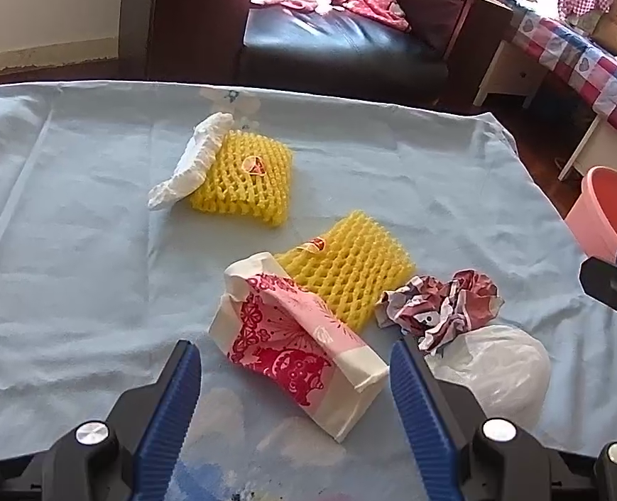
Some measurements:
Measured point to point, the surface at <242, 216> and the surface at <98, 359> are 128 millimetres apart.
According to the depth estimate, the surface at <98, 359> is 186 millimetres from the camera.
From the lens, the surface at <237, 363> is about 198 millimetres away.
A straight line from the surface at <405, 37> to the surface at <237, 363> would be 1054 millimetres long.
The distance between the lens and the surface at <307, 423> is 193 millimetres.
